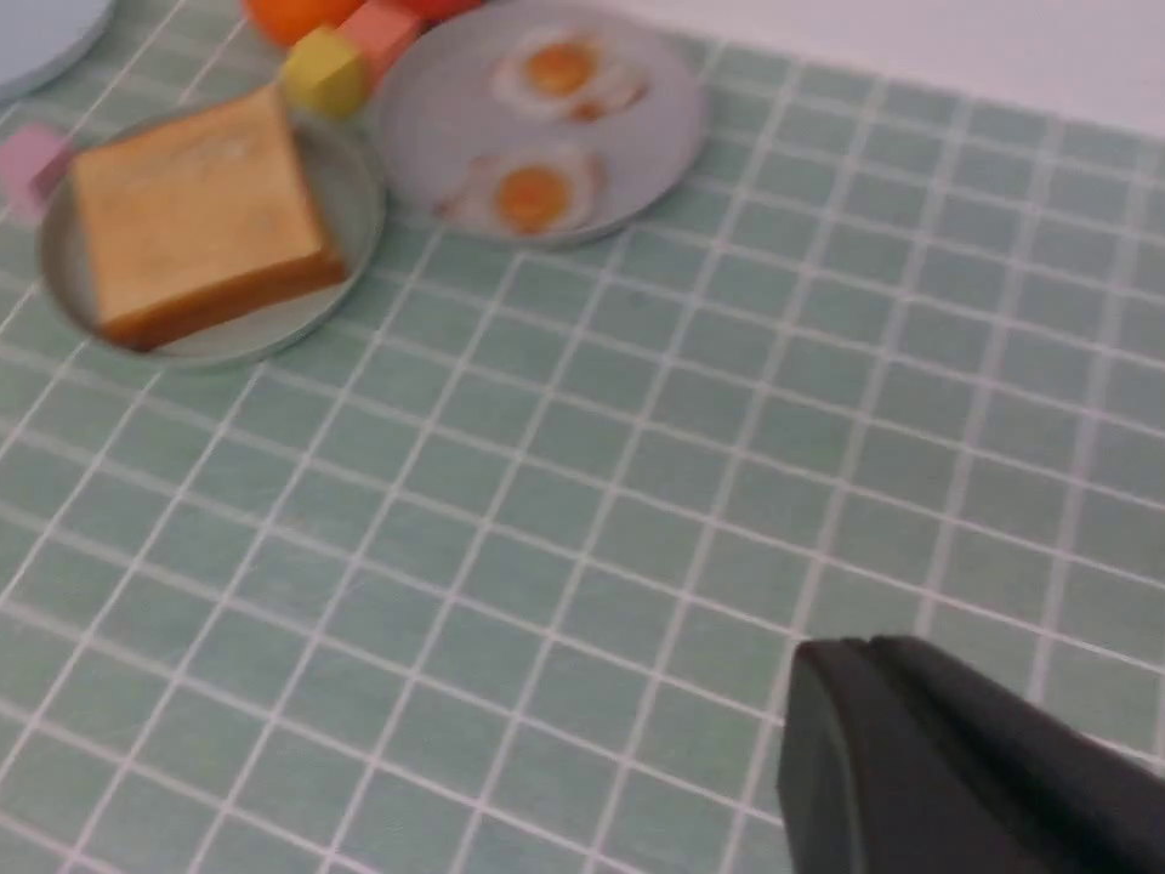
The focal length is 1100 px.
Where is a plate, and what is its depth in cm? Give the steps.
Pixel: (443, 123)
Edge pixels: (380, 88), (694, 158)
Size in pixels = √((694 - 380)² + (158 - 88)²) = 322 px
Actual size ≈ 18.6 cm
Depth = focal length × actual size / size in pixels = 1100 × 18.6 / 322 = 63.5 cm
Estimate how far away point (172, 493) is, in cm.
53.7
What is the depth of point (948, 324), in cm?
55.0
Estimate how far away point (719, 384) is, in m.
0.543
